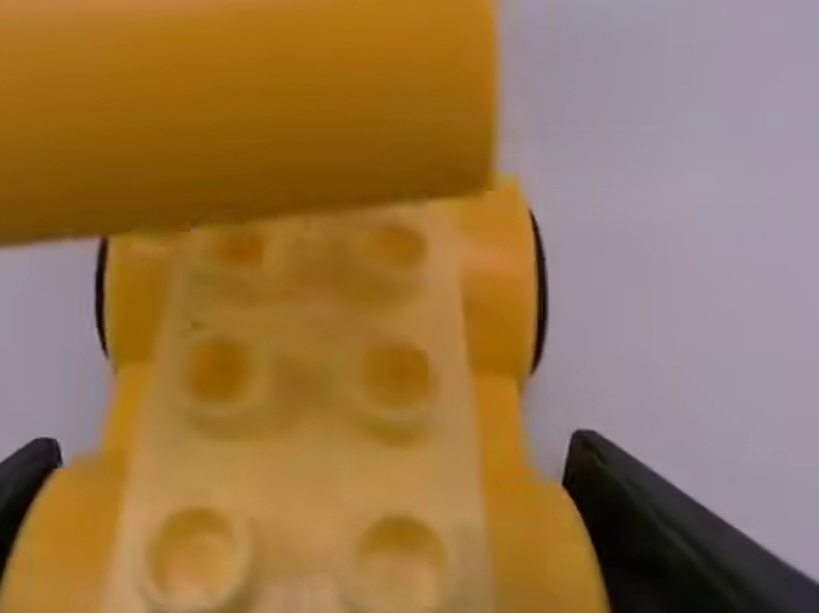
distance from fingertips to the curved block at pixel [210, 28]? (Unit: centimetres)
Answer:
roughly 7.1 centimetres
